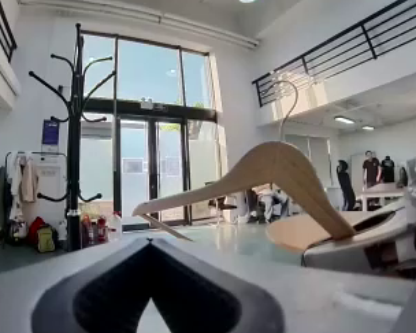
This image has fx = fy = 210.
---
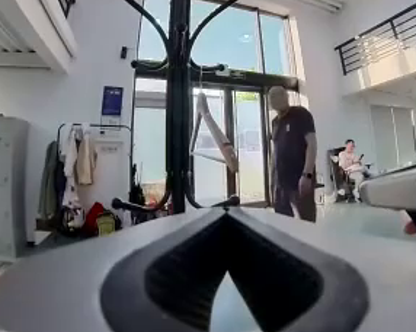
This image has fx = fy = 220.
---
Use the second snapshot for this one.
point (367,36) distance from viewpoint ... 3.4 m
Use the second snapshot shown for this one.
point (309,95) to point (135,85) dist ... 3.3 m
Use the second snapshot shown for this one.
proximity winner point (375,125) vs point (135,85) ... point (135,85)
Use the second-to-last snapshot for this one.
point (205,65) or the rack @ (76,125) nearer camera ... the rack @ (76,125)
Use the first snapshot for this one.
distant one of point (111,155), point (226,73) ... point (226,73)
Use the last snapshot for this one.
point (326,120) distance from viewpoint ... 4.2 m
